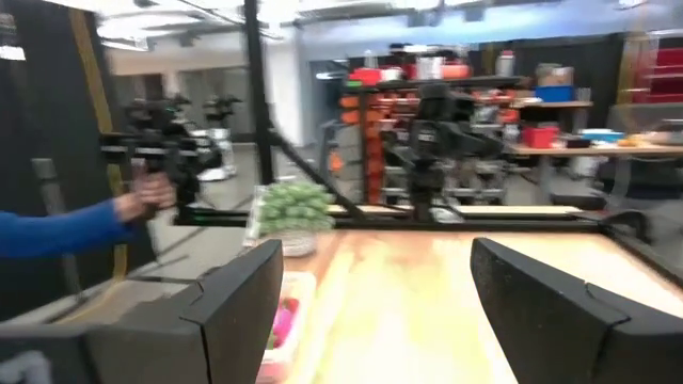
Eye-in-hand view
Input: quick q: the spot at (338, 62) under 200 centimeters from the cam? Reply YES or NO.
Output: NO
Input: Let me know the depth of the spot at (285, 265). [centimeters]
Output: 65.0
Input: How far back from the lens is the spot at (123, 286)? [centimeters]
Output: 234.6
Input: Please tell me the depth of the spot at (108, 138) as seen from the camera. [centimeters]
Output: 64.1
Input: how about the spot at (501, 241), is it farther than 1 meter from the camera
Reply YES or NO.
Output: NO
